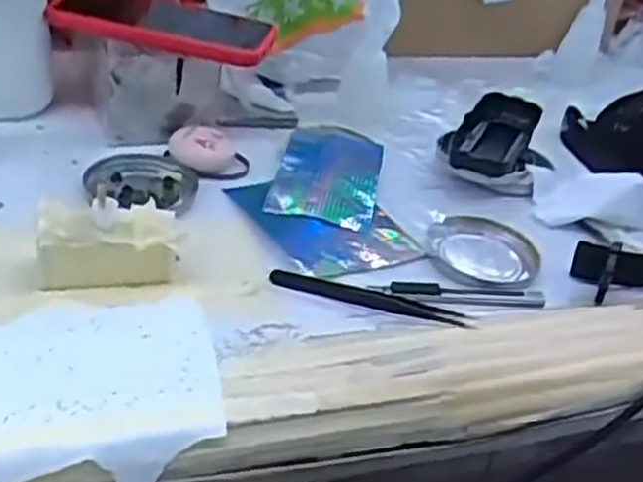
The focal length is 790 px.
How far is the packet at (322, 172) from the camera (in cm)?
62.9
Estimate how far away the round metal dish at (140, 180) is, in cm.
57.8
